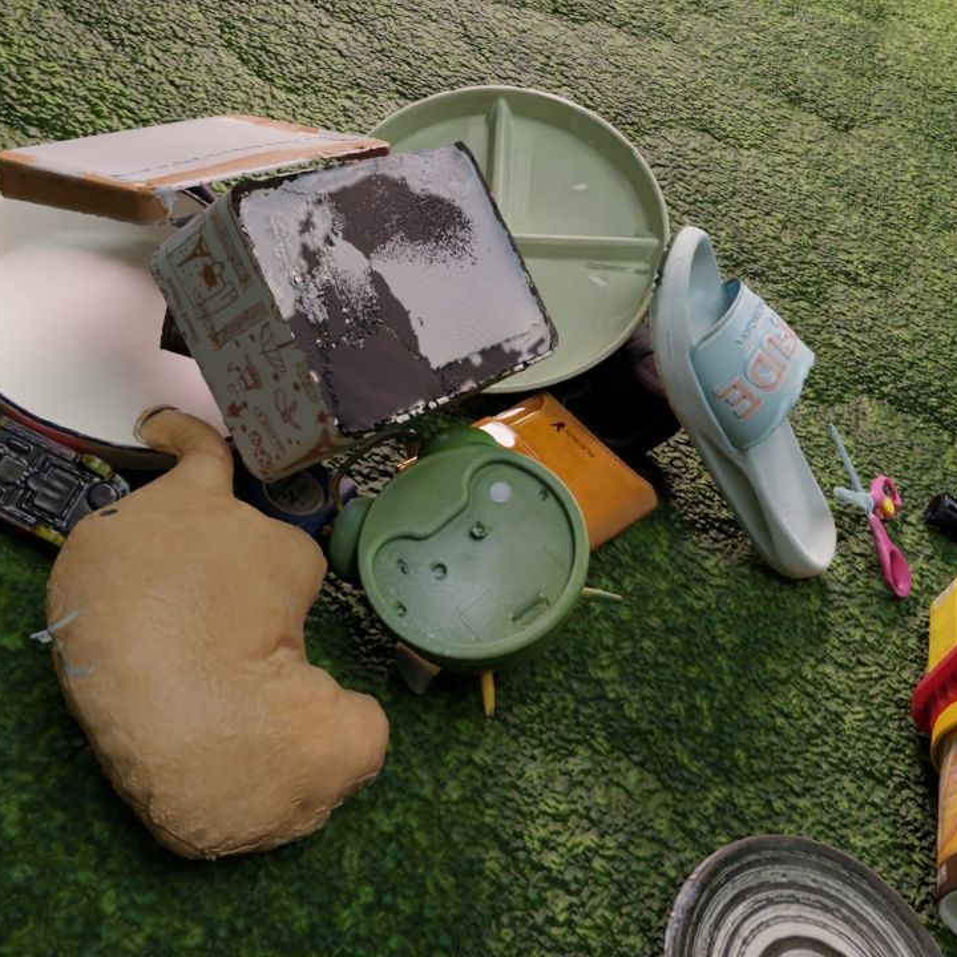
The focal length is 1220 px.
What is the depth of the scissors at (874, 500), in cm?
84.4
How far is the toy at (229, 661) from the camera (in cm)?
55.6
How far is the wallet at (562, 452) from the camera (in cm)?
72.4
